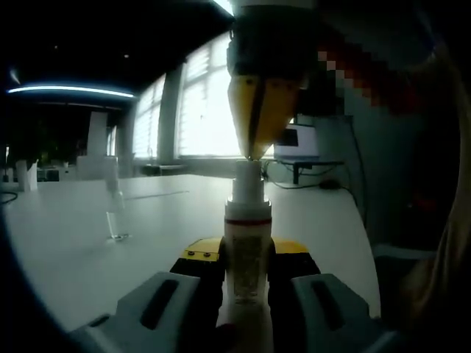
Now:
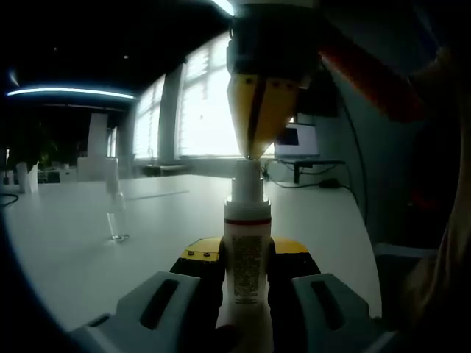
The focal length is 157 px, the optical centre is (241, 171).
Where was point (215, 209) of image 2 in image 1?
[215, 210]
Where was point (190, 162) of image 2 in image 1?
[190, 162]
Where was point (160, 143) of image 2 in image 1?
[160, 143]
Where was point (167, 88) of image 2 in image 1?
[167, 88]
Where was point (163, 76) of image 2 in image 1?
[164, 75]
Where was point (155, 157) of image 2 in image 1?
[154, 156]
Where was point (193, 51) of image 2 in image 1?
[193, 51]
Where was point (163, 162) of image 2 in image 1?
[162, 162]
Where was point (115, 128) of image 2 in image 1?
[115, 127]
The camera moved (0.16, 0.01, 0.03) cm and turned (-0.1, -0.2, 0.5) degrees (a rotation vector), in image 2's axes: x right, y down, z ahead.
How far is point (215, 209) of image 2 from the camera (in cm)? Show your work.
In image 1: (215, 210)
Lens distortion: small
Corrected for the turn = (215, 210) rotated by (0.1, 0.2, -0.5) degrees = (216, 210)
Parallax in x = 216 - 215 = 1 px, too small to triangulate
Depth by eye ≈ 36.3 cm
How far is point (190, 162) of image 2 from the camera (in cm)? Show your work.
In image 1: (190, 162)
Lens distortion: small
Corrected for the turn = (190, 162) rotated by (0.1, 0.2, -0.5) degrees = (191, 162)
Parallax in x = 191 - 190 = 1 px, too small to triangulate
Depth by eye ≈ 200.0 cm
